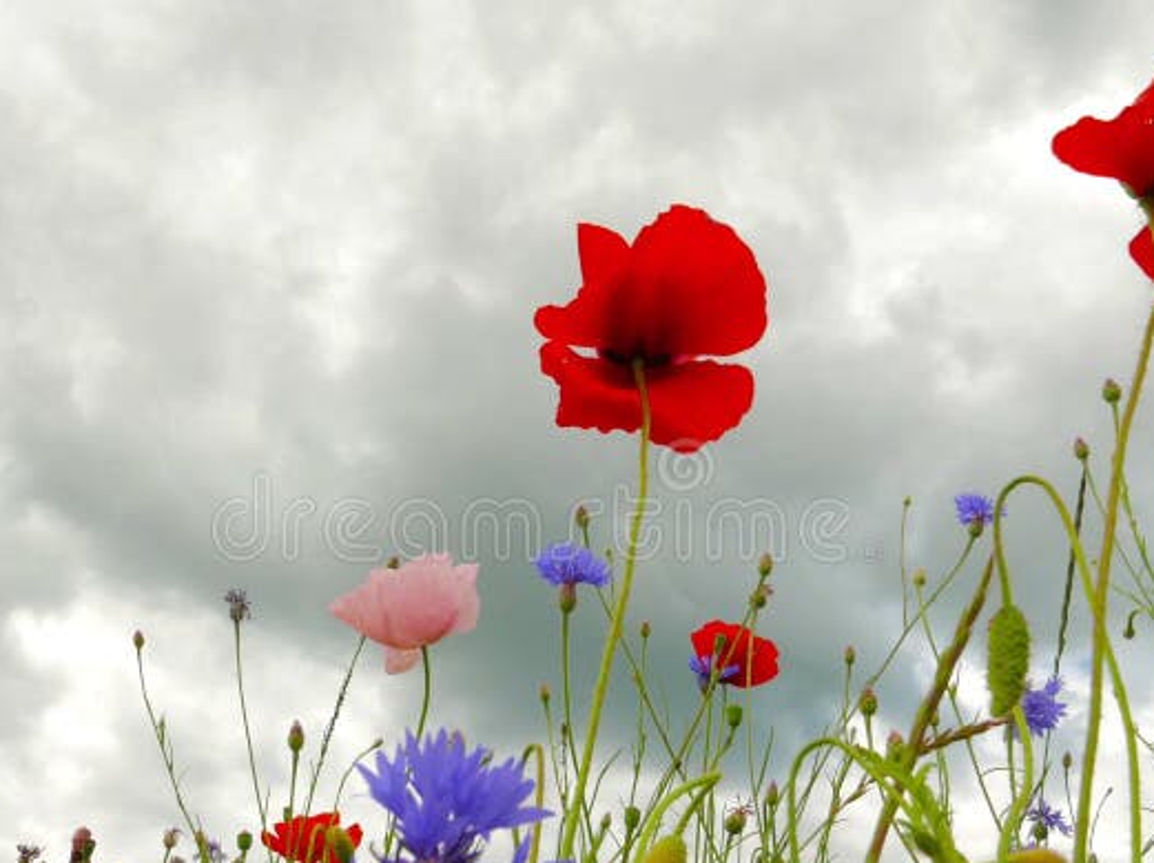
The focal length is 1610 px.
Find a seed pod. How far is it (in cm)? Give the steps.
Pixel: (1008, 658)
Opposite edges: (1004, 713), (1011, 602)
Apparent size = sqrt((1011 - 1004)^2 + (713 - 602)^2) = 111 px
Actual size ≈ 2.2 cm
Depth = focal length * actual size / apparent size = 1610 * 2.2 / 111 = 31.9 cm
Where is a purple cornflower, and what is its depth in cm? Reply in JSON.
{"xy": [446, 857], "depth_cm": 28.0}
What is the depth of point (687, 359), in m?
0.428
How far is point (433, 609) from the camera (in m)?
0.425
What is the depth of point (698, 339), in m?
0.419
